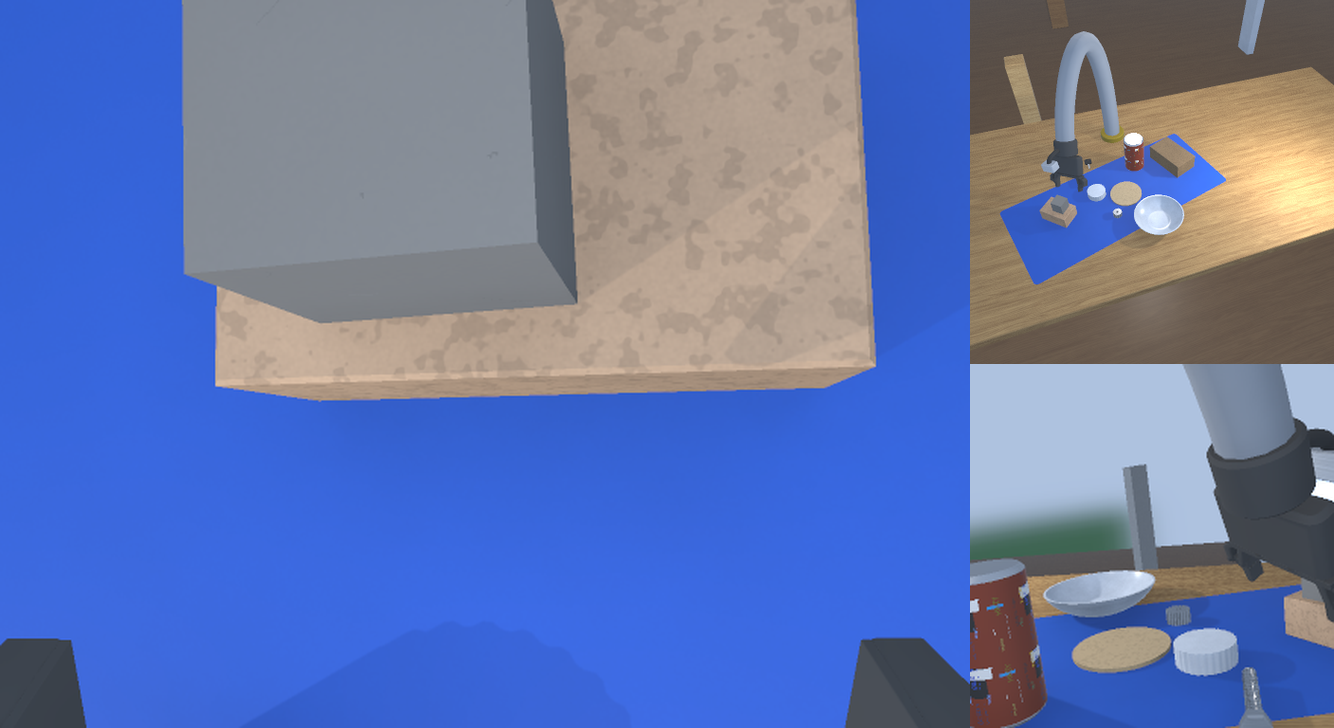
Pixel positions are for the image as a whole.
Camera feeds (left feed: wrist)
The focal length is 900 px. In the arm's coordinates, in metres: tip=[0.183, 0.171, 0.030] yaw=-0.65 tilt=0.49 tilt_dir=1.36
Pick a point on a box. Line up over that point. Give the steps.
Box: pixel (661, 225)
Where the gripper would land: (547, 604)
Gap right in the picture ≈ 0.020 m
Gap up in the picture ≈ 0.056 m
Picture right, in the arm's axes = (cos(yaw), sin(yaw)) = (cos(-0.65), sin(-0.65)) = (0.796, -0.605)
Picture up, in the arm's axes = (-sin(yaw), cos(yaw)) = (0.605, 0.796)
Move = gap right × picture right + gap up × picture up = 0.020 × (0.796, -0.605) + 0.056 × (0.605, 0.796) = (0.050, 0.032) m
Target = tip + move = (0.183, 0.171) + (0.050, 0.032) = (0.233, 0.203) m
Distance to move = √(0.050² + 0.032²) = 0.059 m
Lined up to begin with (within 0.02 m)? 0.059 ≥ 0.02, so no
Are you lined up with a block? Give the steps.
Block: pixel (378, 155)
Where the gripper would land: (547, 604)
Gap right in the picture ≈ -0.006 m
Gap up in the picture ≈ 0.054 m
Picture right, in the arm's axes = (cos(yaw), sin(yaw)) = (cos(-0.65), sin(-0.65)) = (0.796, -0.605)
Picture up, in the arm's axes = (-sin(yaw), cos(yaw)) = (0.605, 0.796)
Move = gap right × picture right + gap up × picture up = -0.006 × (0.796, -0.605) + 0.054 × (0.605, 0.796) = (0.028, 0.047) m
Target = tip + move = (0.183, 0.171) + (0.028, 0.047) = (0.211, 0.218) m
Distance to move = √(0.028² + 0.047²) = 0.055 m
Lined up (within 0.02 m)? 0.055 ≥ 0.02, so no
